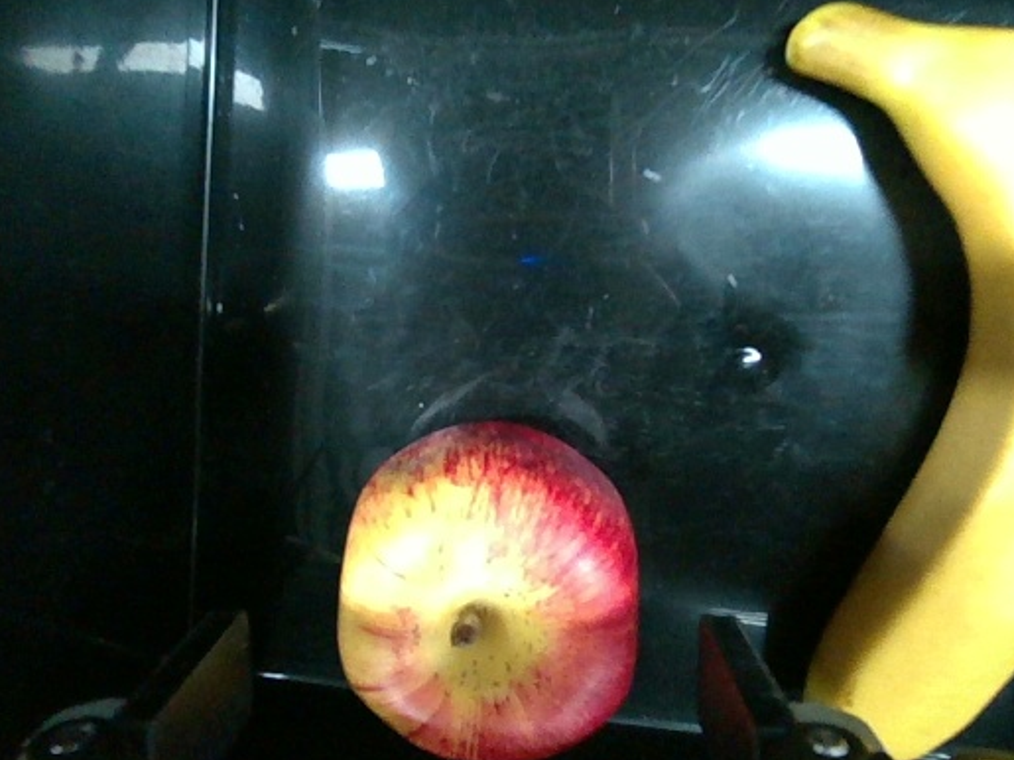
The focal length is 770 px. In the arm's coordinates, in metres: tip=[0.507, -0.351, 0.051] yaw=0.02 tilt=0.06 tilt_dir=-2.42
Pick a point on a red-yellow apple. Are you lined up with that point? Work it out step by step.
Red-yellow apple: pixel (487, 589)
Spot straight below the gripper: (474, 657)
Gap right in the picture ≈ 0.004 m
Gap up in the picture ≈ 0.020 m
Picture right, in the arm's axes = (cos(yaw), sin(yaw)) = (cos(0.02), sin(0.02)) = (1.000, 0.020)
Picture up, in the arm's axes = (-sin(yaw), cos(yaw)) = (-0.020, 1.000)
Move = gap right × picture right + gap up × picture up = 0.004 × (1.000, 0.020) + 0.020 × (-0.020, 1.000) = (0.004, 0.020) m
Target = tip + move = (0.507, -0.351) + (0.004, 0.020) = (0.511, -0.331) m
Distance to move = √(0.004² + 0.020²) = 0.02040 m
Lined up (within 0.02 m)? 0.02040 ≥ 0.02, so no
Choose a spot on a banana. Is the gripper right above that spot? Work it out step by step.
Banana: pixel (1009, 400)
Spot straight below the gripper: (474, 657)
Gap right in the picture ≈ 0.121 m
Gap up in the picture ≈ 0.052 m
Picture right, in the arm's axes = (cos(yaw), sin(yaw)) = (cos(0.02), sin(0.02)) = (1.000, 0.020)
Picture up, in the arm's axes = (-sin(yaw), cos(yaw)) = (-0.020, 1.000)
Move = gap right × picture right + gap up × picture up = 0.121 × (1.000, 0.020) + 0.052 × (-0.020, 1.000) = (0.120, 0.054) m
Target = tip + move = (0.507, -0.351) + (0.120, 0.054) = (0.627, -0.297) m
Distance to move = √(0.120² + 0.054²) = 0.132 m
Lined up (within 0.02 m)? 0.132 ≥ 0.02, so no
